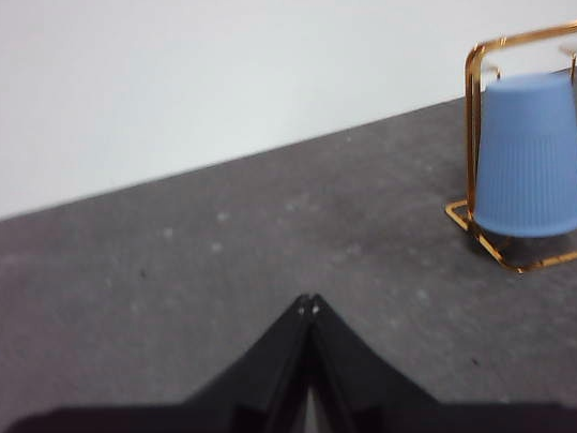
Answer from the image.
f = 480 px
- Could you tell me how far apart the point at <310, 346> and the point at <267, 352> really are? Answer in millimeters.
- It's about 18 millimeters.
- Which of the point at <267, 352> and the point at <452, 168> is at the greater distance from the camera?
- The point at <452, 168> is more distant.
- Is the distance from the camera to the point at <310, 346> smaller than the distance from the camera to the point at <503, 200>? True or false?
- true
